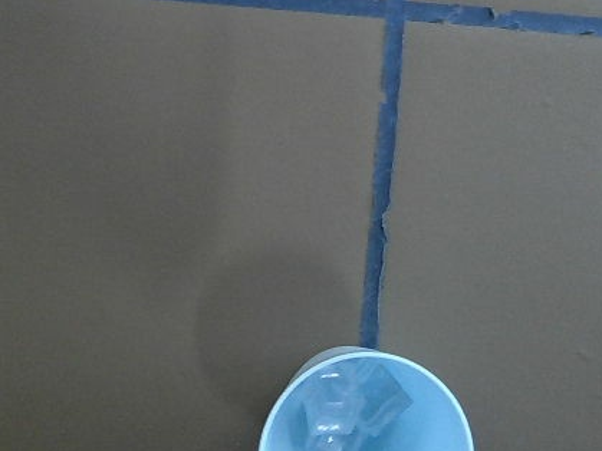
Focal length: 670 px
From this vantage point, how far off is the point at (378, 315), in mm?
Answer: 325
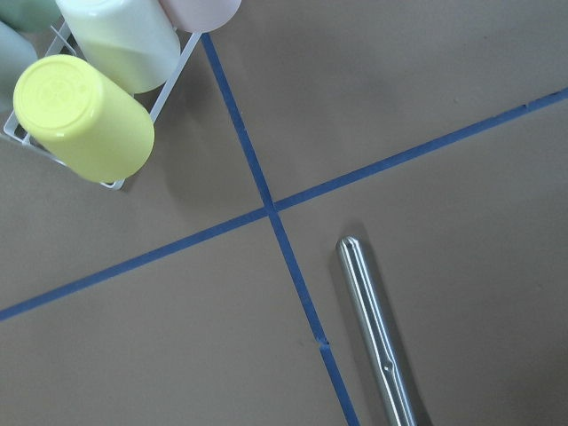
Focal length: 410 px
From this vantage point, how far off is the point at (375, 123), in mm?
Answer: 405
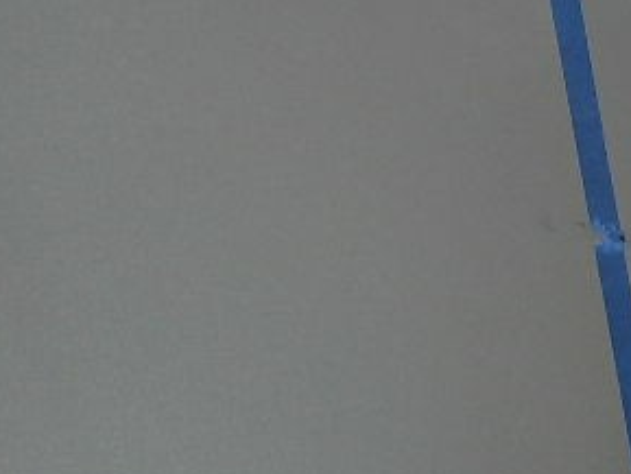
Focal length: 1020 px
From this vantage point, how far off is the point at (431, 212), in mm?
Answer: 346
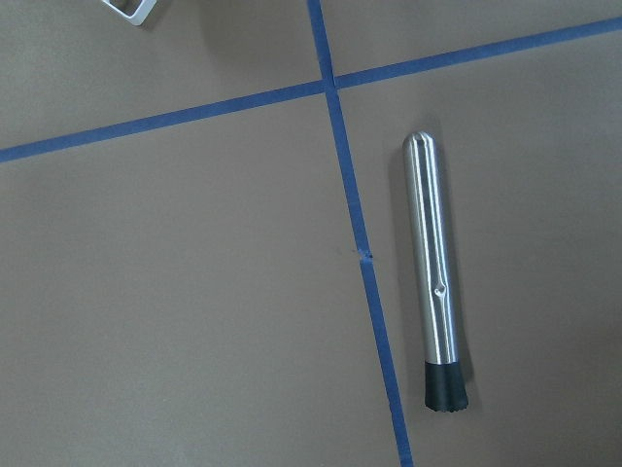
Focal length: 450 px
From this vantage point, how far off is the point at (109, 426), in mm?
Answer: 367
